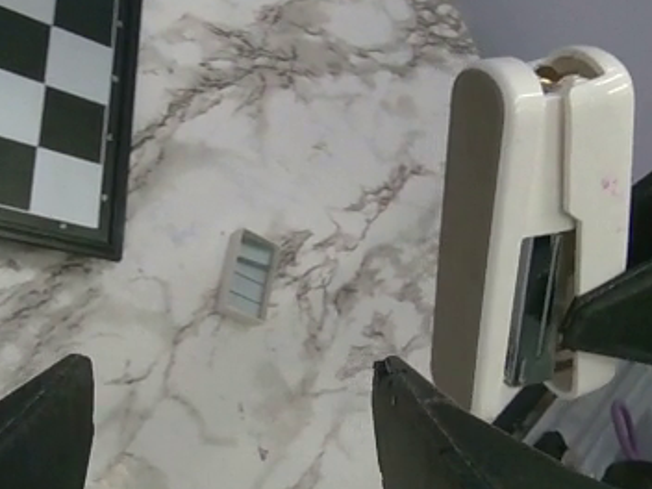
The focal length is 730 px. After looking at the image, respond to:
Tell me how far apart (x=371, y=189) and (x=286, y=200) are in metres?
0.086

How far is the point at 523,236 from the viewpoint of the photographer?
18.9cm

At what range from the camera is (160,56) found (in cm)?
45.1

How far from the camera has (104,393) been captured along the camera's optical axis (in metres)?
0.373

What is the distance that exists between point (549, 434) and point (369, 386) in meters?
0.216

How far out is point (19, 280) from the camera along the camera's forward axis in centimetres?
35.7

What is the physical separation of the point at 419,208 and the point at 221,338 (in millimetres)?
222

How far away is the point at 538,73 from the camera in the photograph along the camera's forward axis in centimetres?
19.2

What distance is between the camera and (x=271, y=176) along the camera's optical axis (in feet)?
1.606

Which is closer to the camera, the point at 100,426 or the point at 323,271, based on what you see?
the point at 100,426

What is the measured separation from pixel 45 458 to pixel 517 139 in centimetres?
12.6

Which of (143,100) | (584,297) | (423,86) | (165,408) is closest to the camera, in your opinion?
(584,297)

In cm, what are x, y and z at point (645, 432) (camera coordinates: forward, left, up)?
(73.6, -31.6, -18.7)

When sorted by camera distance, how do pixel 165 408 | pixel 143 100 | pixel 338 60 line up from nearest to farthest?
1. pixel 165 408
2. pixel 143 100
3. pixel 338 60

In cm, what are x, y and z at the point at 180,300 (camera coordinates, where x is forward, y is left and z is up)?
(41.8, 8.5, -3.3)

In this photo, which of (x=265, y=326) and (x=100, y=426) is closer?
(x=100, y=426)

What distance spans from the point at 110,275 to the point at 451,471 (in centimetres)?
33.2

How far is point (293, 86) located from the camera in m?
0.524

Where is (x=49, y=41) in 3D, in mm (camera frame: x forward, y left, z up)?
(377, 147, 107)

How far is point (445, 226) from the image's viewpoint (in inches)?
8.09

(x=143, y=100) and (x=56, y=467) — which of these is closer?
(x=56, y=467)

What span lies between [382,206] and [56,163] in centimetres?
26.4

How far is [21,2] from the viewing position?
0.371 metres
